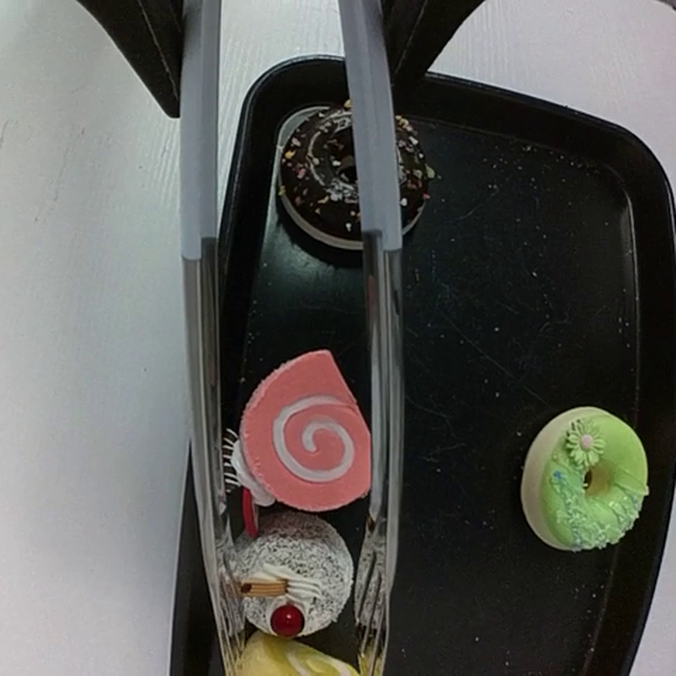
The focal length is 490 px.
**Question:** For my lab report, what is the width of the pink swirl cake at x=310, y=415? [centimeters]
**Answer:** 4.7 centimetres

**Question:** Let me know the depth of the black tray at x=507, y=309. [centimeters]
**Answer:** 21.9 centimetres

